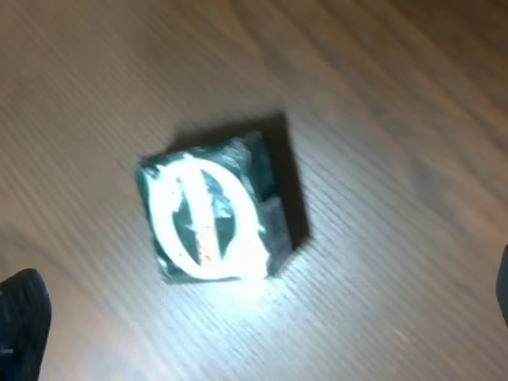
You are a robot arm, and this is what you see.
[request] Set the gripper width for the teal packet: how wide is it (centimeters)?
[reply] Somewhere near 6.6 cm.
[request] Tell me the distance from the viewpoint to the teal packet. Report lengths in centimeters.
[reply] The teal packet sits about 19.9 cm away.
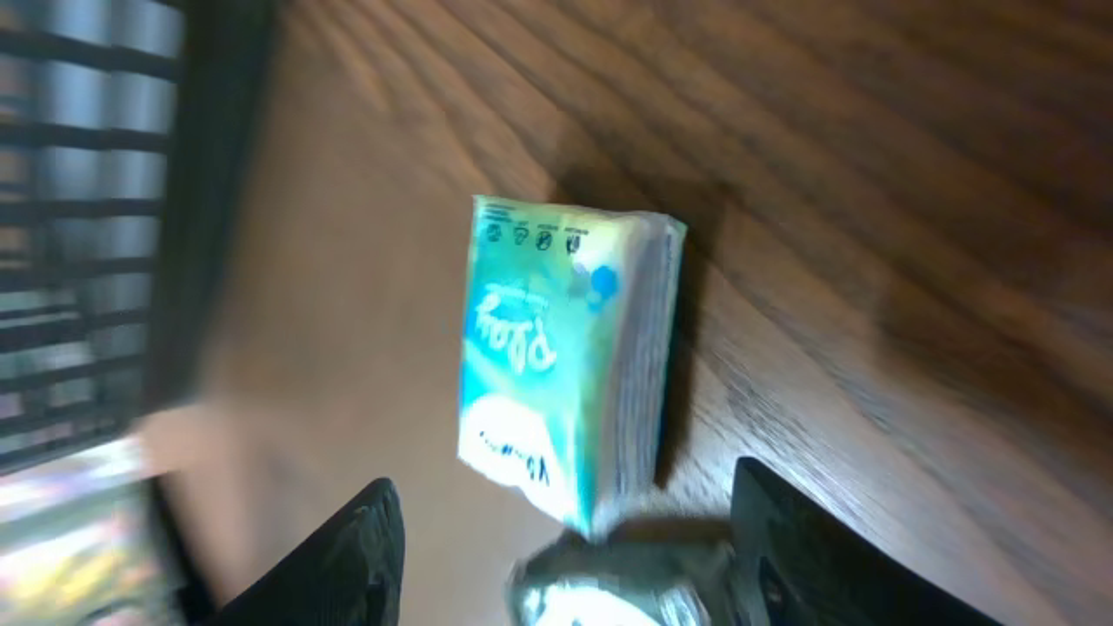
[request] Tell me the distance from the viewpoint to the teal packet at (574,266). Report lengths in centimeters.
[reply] The teal packet at (574,266) sits about 12.1 cm away.
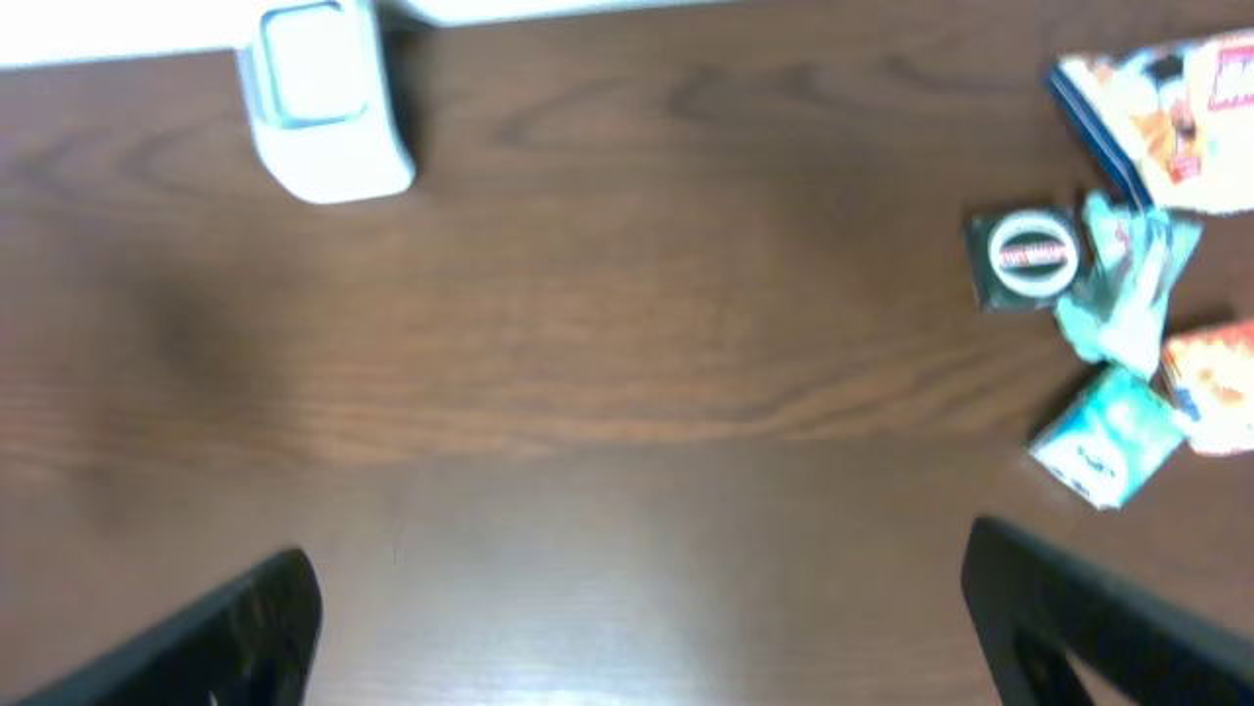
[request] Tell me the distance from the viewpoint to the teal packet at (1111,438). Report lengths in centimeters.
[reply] The teal packet at (1111,438) sits about 39.2 cm away.
